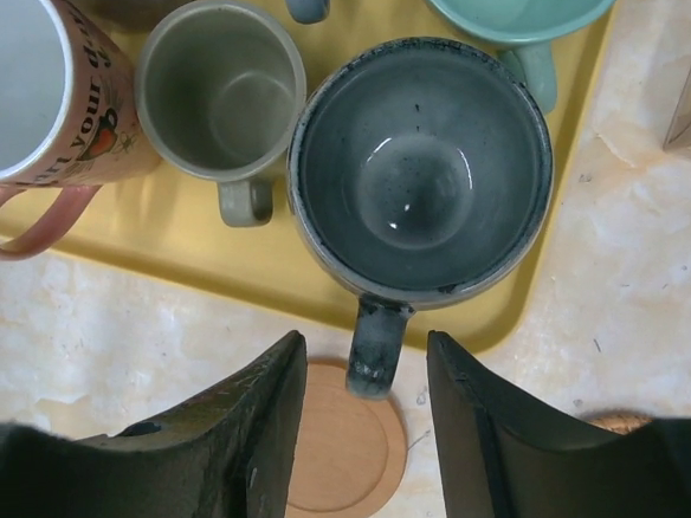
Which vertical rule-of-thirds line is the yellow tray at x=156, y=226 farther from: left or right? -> right
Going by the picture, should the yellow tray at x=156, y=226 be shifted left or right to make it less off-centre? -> right
